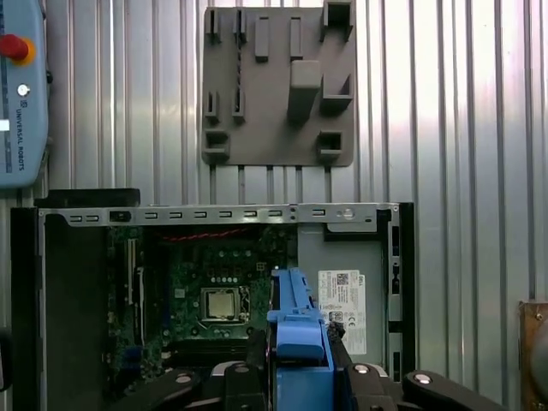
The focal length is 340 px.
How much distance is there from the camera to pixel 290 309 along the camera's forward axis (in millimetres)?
167

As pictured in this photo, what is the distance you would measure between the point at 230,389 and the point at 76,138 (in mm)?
485

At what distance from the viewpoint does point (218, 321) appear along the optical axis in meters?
0.450

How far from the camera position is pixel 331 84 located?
45.8 cm

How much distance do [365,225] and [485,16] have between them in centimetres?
38.8

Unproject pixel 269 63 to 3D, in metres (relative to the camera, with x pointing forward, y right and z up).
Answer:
(0.459, -0.007, 0.198)

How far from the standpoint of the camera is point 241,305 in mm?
449

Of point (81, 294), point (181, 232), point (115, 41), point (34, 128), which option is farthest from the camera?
point (115, 41)

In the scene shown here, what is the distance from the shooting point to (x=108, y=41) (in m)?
0.473

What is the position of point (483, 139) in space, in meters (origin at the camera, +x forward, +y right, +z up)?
(0.460, 0.287, 0.096)

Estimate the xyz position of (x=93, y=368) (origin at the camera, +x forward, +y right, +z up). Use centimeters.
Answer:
(41.6, -22.4, -19.8)

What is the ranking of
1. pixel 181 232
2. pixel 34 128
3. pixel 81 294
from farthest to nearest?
1. pixel 34 128
2. pixel 81 294
3. pixel 181 232

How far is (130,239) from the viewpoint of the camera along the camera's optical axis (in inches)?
17.54

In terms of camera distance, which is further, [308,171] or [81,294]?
[308,171]

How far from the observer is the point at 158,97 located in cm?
47.1

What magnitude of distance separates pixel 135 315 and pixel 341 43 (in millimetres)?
434

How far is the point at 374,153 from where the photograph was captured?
0.464 m

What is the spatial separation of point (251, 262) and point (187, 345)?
0.140 metres

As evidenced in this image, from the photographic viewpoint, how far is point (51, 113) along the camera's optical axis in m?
0.475

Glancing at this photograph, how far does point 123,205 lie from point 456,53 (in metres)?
0.470

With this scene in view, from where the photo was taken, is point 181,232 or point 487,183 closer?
point 181,232

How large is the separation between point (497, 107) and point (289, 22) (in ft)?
1.010
